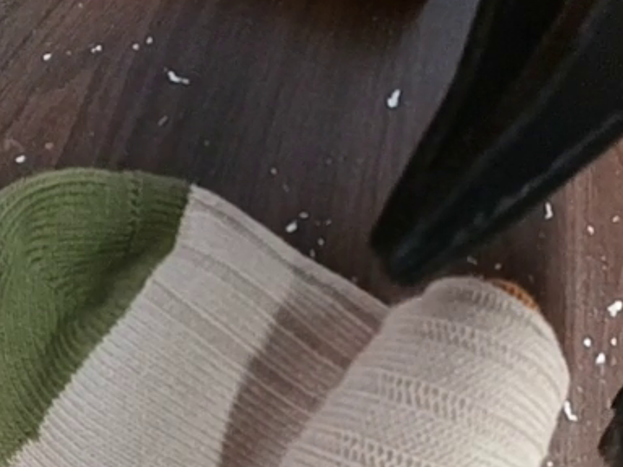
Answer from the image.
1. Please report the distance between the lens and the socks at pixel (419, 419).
3.2 in
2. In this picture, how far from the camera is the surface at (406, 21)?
7.6 in
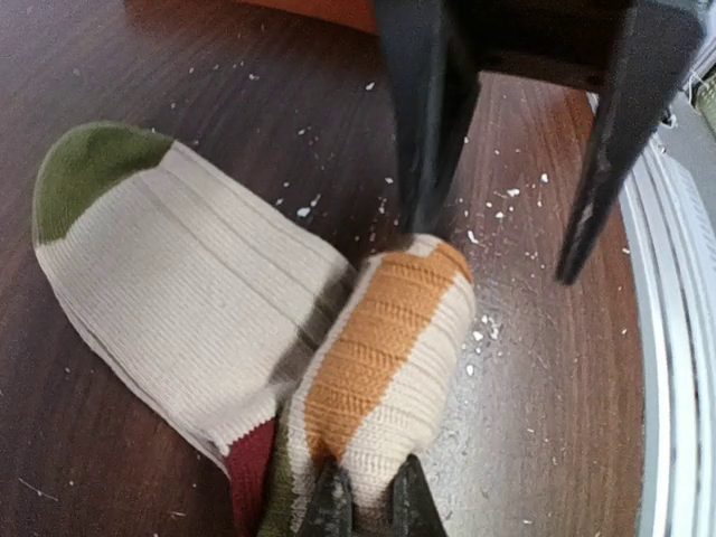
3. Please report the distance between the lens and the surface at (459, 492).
4.5 in
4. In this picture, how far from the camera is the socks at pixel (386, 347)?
3.4 in
